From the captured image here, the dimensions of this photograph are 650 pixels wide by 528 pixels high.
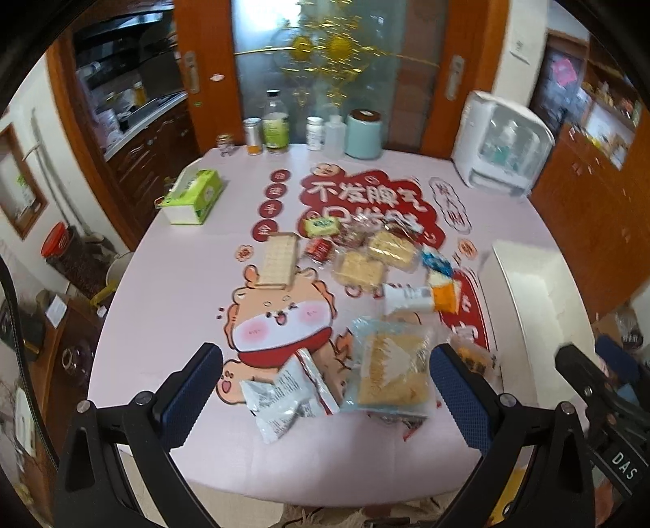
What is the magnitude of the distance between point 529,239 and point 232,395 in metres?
0.78

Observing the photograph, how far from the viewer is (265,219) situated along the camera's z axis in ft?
1.67

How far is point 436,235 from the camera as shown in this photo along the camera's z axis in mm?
499

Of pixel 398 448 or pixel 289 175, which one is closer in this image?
pixel 398 448

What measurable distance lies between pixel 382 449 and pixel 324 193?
52.4 cm

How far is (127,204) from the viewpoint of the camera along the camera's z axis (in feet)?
3.34

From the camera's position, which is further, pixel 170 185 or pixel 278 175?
pixel 170 185

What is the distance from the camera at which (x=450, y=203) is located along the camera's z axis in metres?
0.57

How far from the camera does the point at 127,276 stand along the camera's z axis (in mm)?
415

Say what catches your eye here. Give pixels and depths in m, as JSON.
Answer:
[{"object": "silver packet", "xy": [284, 396], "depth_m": 0.268}]

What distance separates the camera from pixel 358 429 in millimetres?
289

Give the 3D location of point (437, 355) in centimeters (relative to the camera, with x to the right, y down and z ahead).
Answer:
(5.2, 3.6, 10.1)

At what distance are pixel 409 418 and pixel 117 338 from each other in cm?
50.9

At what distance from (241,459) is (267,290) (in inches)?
10.69

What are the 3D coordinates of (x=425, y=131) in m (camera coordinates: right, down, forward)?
(0.332, -0.468, 0.665)

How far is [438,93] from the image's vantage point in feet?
1.79

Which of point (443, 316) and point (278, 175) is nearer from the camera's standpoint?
point (443, 316)

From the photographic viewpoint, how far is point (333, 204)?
0.54m
